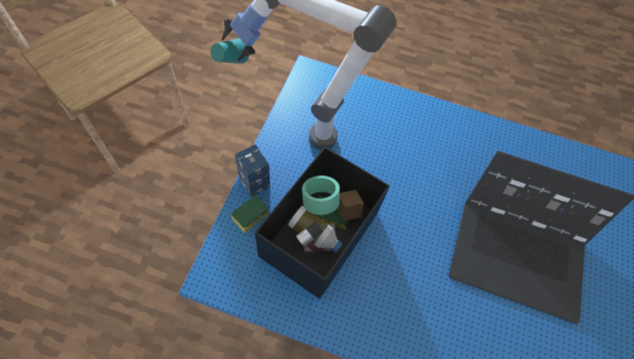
Q1. From the camera, how far is the point at (560,274)? Answer in meters. No need to be exact.
A1. 1.2 m

Q2. distance camera the laptop at (531,233)
Answer in meters. No need to be exact.
A2. 1.3 m

Q3. Looking at this photo, what's the depth of the point at (253,167)? Answer in meters. No need to be exact.
A3. 1.2 m

Q4. camera-to-point at (152,144) minus camera-to-battery at (309,233)? Answer in meters. No need to be exact.
A4. 1.0 m

Q5. Find the depth of the box at (253,170). Answer in meters. No need to be exact.
A5. 1.2 m

Q6. If I'm looking through this camera, how far away is the point at (26,153)? Answer in meters. No need to be exact.
A6. 2.0 m

Q7. Along the viewing direction, how far away is the point at (515,58)? Answer in meters. No need to be exact.
A7. 2.5 m

Q8. Estimate the true distance between the point at (560,274) and the box at (253,170). Answer in meters. No need to be exact.
A8. 0.9 m

